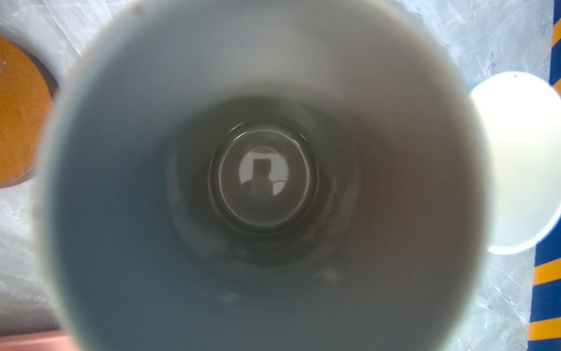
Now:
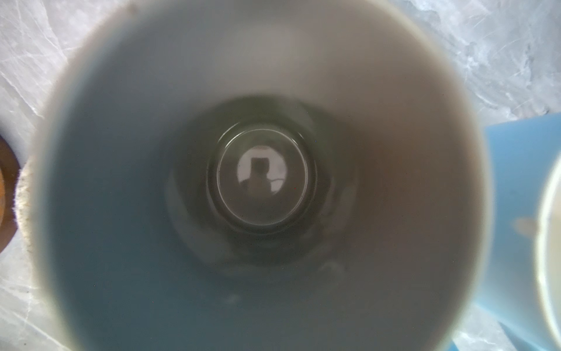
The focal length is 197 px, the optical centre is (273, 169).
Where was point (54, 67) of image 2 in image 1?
[99, 18]
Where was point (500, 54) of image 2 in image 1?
[468, 57]
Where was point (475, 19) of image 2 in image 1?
[451, 25]
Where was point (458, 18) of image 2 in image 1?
[438, 22]
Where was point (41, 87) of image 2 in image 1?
[87, 34]
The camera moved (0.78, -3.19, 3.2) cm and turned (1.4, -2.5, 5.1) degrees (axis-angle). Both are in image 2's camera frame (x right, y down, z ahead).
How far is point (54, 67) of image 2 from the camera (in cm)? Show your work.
Same point in image 1: (99, 18)
Lens distortion: small, but non-square pixels can throw off triangulation
Estimated depth: about 13.5 cm
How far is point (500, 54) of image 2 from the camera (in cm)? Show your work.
Same point in image 1: (468, 57)
Lens distortion: small, but non-square pixels can throw off triangulation
Estimated depth: about 18.0 cm
